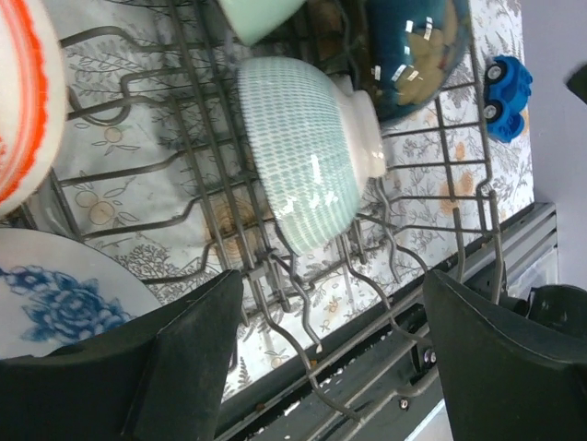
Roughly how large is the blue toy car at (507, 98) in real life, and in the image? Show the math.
Actual size: about 10.1 cm
Opposite edges: (504, 142), (510, 56)
Size in the image = sqrt((510 - 504)^2 + (142 - 56)^2) = 86 px
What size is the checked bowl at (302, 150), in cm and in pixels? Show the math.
Actual size: about 9.3 cm
Opposite edges: (292, 58), (342, 234)
Size in the image = sqrt((342 - 292)^2 + (234 - 58)^2) = 183 px
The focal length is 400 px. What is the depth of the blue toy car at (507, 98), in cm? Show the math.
Depth = focal length * actual size / size in the image = 400 * 10.1 / 86 = 47.0 cm
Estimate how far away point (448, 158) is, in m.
0.40
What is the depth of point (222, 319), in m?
0.12
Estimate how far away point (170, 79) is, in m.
0.23
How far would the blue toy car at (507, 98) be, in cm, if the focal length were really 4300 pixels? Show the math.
Depth = focal length * actual size / size in the image = 4300 * 10.1 / 86 = 505.0 cm
